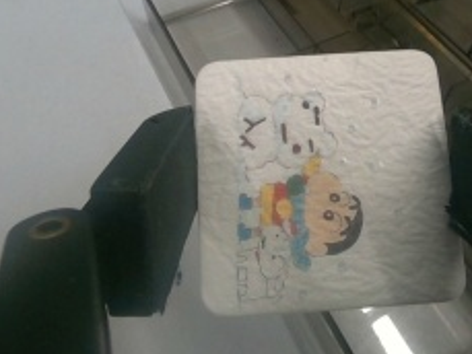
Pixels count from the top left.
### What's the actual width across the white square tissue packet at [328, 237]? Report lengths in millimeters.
Approximately 48 mm

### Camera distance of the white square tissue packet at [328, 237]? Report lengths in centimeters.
Approximately 9 cm

